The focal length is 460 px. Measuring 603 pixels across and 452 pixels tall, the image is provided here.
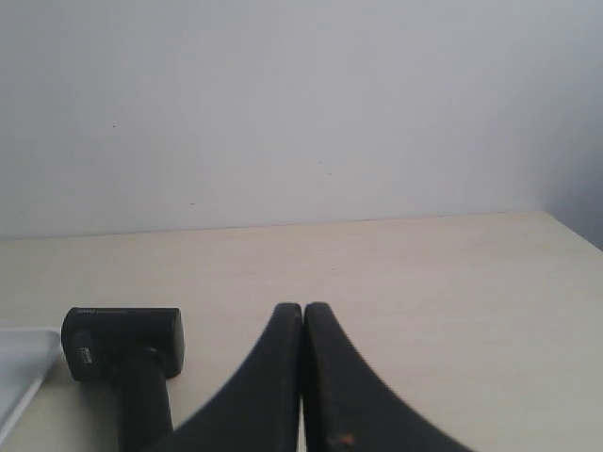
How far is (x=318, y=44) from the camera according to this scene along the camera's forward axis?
58.8 cm

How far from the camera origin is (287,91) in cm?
61.2

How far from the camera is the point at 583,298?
0.486m

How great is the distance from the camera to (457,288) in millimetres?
513

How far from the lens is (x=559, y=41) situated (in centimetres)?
59.3

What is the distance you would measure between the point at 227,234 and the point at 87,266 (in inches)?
7.26

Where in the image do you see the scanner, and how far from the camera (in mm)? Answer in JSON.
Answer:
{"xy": [122, 345], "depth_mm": 371}

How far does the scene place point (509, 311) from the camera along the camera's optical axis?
18.59 inches

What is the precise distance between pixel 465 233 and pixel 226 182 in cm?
33.9

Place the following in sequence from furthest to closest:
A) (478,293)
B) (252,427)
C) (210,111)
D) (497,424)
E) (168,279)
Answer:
1. (210,111)
2. (168,279)
3. (478,293)
4. (497,424)
5. (252,427)

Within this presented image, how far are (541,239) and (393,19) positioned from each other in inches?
13.26

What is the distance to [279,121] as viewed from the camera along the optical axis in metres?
0.629

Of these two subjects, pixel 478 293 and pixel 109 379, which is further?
pixel 478 293

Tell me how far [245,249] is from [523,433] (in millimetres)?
381

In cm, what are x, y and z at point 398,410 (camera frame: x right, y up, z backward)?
(1.5, -3.1, -7.2)

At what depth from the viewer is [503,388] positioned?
1.252ft

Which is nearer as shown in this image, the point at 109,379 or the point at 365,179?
the point at 109,379

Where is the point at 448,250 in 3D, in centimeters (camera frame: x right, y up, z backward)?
(18.7, -5.4, -59.1)
